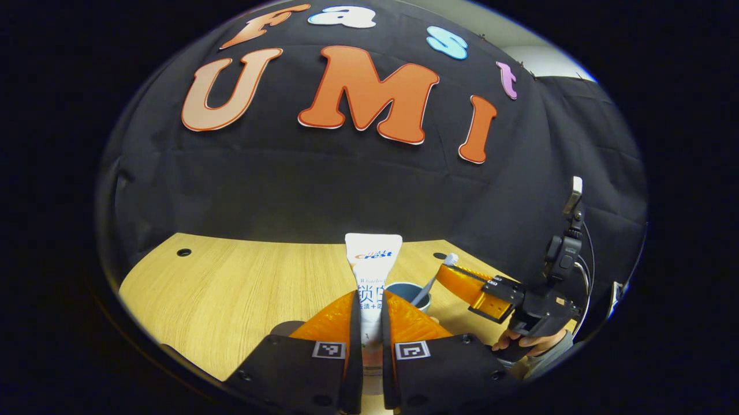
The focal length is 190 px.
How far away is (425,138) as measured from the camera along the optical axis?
51.6 cm

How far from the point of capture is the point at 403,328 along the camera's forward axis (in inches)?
3.22

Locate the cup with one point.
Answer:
(407, 292)

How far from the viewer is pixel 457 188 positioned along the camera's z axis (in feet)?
2.127

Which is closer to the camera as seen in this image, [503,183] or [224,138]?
[224,138]

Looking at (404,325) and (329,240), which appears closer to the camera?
(404,325)

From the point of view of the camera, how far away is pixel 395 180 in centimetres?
56.2

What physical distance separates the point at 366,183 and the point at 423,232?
0.345 metres

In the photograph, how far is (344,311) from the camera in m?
0.101

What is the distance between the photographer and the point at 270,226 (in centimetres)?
50.3

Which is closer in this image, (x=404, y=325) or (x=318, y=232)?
(x=404, y=325)

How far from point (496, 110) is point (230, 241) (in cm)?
114.9

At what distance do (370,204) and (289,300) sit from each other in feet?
1.282

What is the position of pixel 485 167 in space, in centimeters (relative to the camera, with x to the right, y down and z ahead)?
(46.9, -20.6, 62.5)

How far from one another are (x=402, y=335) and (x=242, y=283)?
448 mm

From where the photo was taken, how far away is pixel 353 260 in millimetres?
134

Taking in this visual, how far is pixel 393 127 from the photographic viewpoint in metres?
0.468

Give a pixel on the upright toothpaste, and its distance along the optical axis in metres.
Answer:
(373, 271), 0.128 metres

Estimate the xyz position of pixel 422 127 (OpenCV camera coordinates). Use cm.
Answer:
(16.1, -29.5, 49.3)
